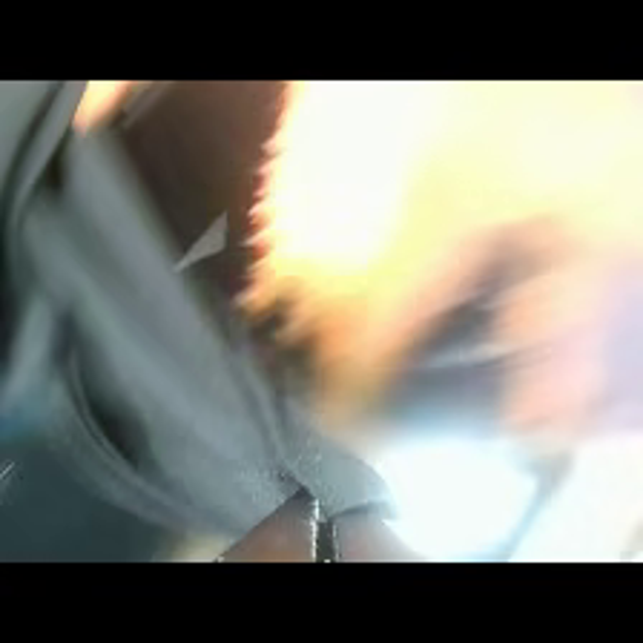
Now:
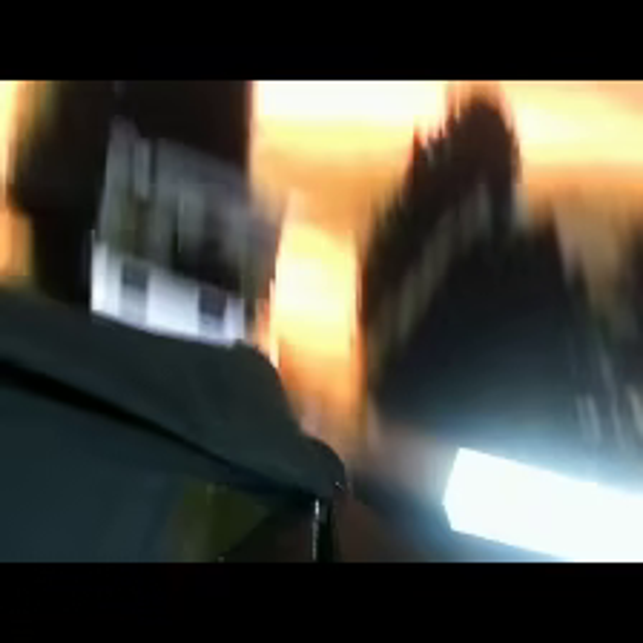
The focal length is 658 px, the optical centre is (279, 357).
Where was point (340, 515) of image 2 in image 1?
on the gripper
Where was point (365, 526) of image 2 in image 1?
on the gripper
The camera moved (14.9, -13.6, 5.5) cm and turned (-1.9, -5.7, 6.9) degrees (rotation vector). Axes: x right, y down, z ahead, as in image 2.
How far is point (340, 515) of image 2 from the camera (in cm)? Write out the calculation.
Match in image 1: it moves with the camera, so can't triangulate
Estimated depth ≈ 13.8 cm
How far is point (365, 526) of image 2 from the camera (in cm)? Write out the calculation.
Match in image 1: it moves with the camera, so can't triangulate
Estimated depth ≈ 13.1 cm
